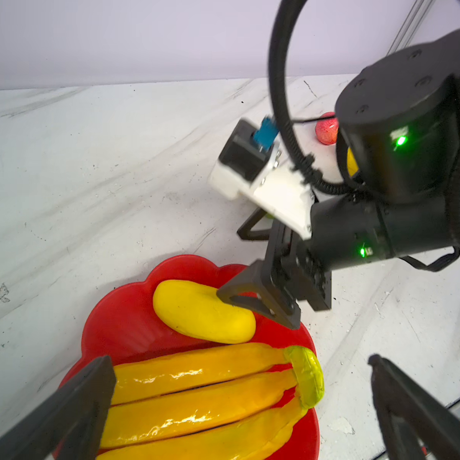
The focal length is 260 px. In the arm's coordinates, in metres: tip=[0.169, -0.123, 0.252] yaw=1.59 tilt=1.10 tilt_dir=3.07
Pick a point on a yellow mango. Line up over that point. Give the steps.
Yellow mango: at (189, 307)
Going straight down, the gripper lands at: (209, 408)
Offset right in the picture ≈ -0.027 m
Offset up in the picture ≈ 0.085 m
Picture right, in the arm's axes = (cos(yaw), sin(yaw)) = (cos(1.59), sin(1.59)) = (-0.019, 1.000)
Picture up, in the arm's axes = (-sin(yaw), cos(yaw)) = (-1.000, -0.019)
Move = offset right × picture right + offset up × picture up = -0.027 × (-0.019, 1.000) + 0.085 × (-1.000, -0.019) = (-0.084, -0.029) m
New position = tip + move = (0.169, -0.123) + (-0.084, -0.029) = (0.085, -0.152) m
Distance to move = √((-0.084)² + (-0.029)²) = 0.089 m
Lined up before the move (within 0.02 m)? 0.089 ≥ 0.02, so no
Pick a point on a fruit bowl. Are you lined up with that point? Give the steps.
Fruit bowl: at (125, 332)
Going straight down, the gripper lands at: (209, 408)
Offset right in the picture ≈ -0.094 m
Offset up in the picture ≈ 0.066 m
Picture right, in the arm's axes = (cos(yaw), sin(yaw)) = (cos(1.59), sin(1.59)) = (-0.019, 1.000)
Picture up, in the arm's axes = (-sin(yaw), cos(yaw)) = (-1.000, -0.019)
Move = offset right × picture right + offset up × picture up = -0.094 × (-0.019, 1.000) + 0.066 × (-1.000, -0.019) = (-0.064, -0.095) m
New position = tip + move = (0.169, -0.123) + (-0.064, -0.095) = (0.105, -0.218) m
Distance to move = √((-0.064)² + (-0.095)²) = 0.115 m
Lined up (within 0.02 m)? 0.115 ≥ 0.02, so no
